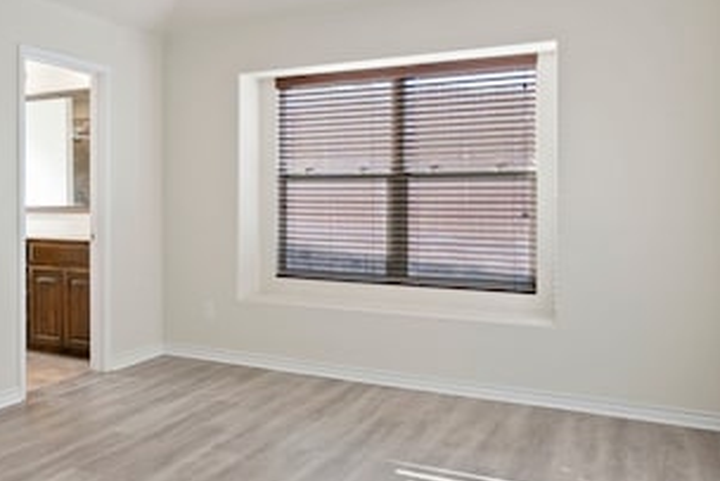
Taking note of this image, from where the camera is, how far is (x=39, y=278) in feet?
17.6

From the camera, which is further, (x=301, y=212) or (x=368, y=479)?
(x=301, y=212)

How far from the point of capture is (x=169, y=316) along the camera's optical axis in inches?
217

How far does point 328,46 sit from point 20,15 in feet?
6.69

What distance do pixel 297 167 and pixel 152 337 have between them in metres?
1.71

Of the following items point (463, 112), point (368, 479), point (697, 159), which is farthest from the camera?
point (463, 112)

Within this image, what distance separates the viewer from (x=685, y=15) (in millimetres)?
4189

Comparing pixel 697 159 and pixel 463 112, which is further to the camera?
pixel 463 112

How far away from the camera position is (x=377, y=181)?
5261 mm

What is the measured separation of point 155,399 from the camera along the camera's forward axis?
14.2 feet

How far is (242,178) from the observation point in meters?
5.29

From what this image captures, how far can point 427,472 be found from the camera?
3459 mm

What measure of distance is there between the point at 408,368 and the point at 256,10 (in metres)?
2.63

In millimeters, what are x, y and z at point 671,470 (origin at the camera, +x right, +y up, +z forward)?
(1339, -1012, 3689)

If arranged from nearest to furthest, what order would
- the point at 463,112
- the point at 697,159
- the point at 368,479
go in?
the point at 368,479
the point at 697,159
the point at 463,112

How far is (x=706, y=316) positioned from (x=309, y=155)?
8.69 feet

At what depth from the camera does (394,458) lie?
3.61 m

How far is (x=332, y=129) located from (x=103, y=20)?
71.9 inches

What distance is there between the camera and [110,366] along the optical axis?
491 cm

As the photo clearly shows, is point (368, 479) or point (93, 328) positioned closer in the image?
point (368, 479)

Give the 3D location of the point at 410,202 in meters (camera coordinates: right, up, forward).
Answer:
(0.32, 0.27, 5.20)

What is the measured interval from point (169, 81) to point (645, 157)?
3247mm

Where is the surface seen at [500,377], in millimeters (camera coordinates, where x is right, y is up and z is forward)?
(797, -811, 4700)
